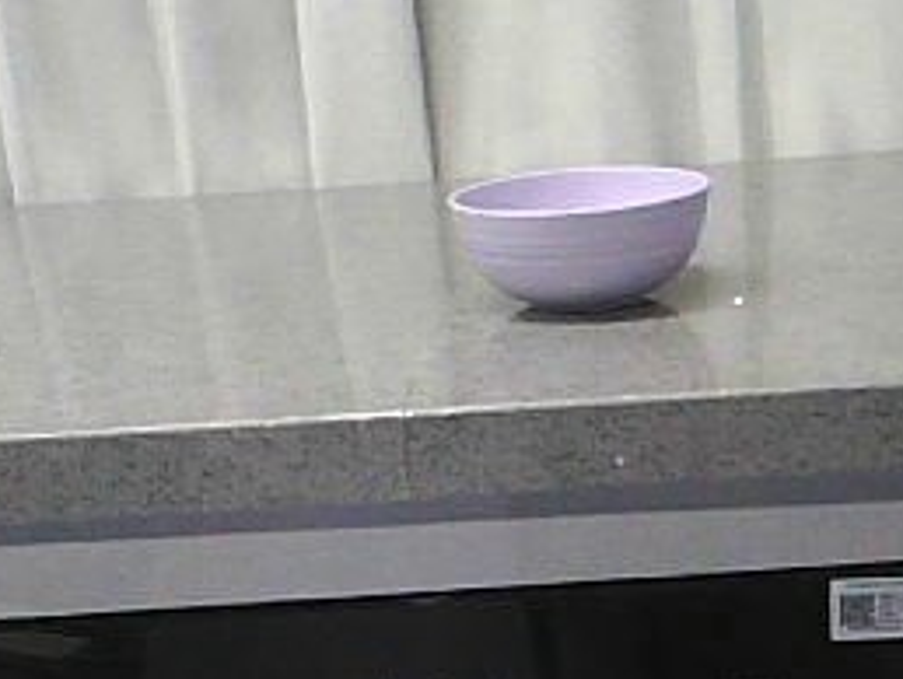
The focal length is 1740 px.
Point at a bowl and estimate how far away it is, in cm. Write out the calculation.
Location: (596, 236)
Edge pixels: (465, 245), (696, 233)
Size in the image = √((696 - 465)² + (245 - 233)²) = 231 px
True size ≈ 11.4 cm
Distance from the camera = focal length · true size / size in the image = 1740 · 11.4 / 231 = 85.9 cm
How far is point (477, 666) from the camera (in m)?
0.796
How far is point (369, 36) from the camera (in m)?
1.304
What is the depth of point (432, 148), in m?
1.339
